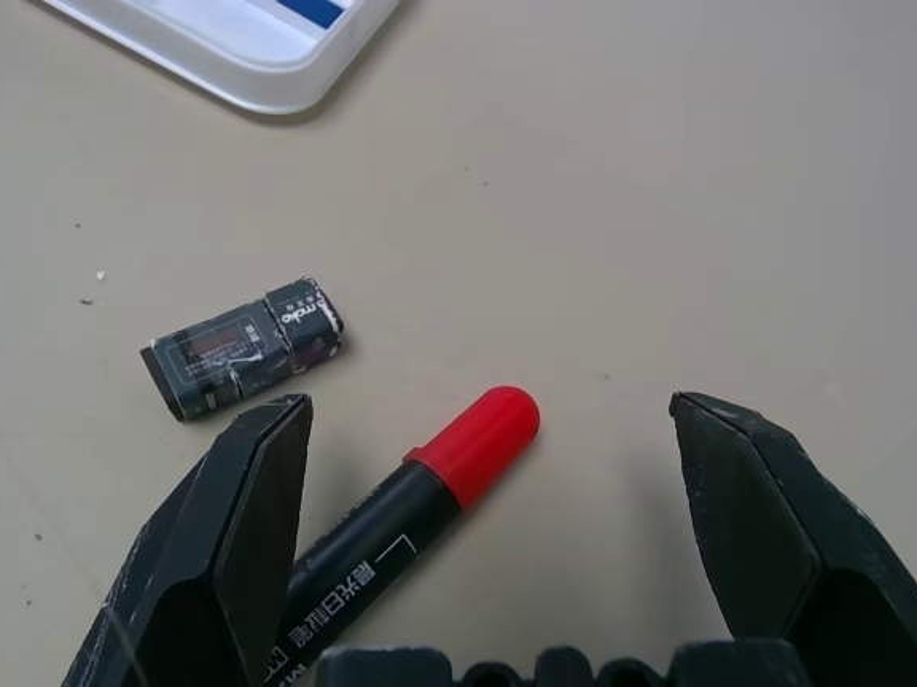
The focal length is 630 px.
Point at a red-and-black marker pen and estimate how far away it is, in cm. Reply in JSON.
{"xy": [379, 539], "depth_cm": 13.0}
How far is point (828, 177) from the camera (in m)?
0.221
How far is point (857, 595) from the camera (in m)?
0.074
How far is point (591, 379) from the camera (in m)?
0.173
